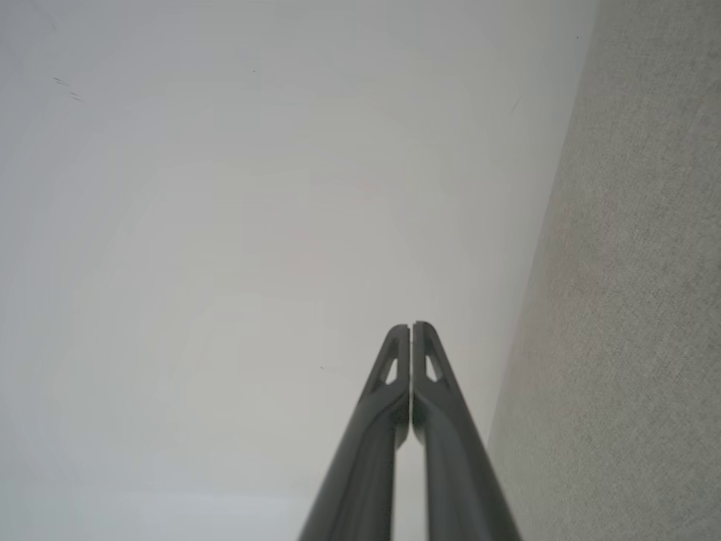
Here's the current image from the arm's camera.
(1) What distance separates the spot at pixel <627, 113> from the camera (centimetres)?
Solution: Around 22.0 centimetres
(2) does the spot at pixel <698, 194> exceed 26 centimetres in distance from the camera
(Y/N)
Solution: N
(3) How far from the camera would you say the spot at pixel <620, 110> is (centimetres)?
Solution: Around 23.0 centimetres
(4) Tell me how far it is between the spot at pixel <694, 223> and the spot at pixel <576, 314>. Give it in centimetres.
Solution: Around 13.1 centimetres
